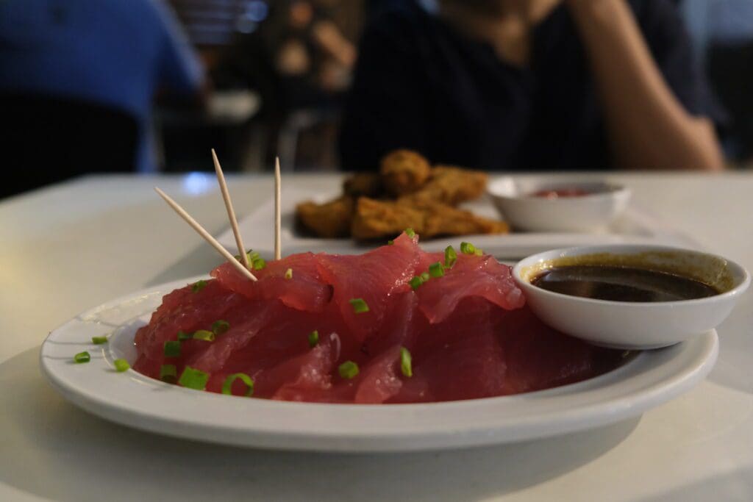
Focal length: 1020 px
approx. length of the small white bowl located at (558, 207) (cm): 8.2
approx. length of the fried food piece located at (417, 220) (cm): 9.0
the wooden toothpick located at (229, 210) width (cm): 0.2
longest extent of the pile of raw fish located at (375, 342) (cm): 17.6
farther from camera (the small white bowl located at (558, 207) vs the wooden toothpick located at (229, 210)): small white bowl
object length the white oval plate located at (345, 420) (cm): 20.7
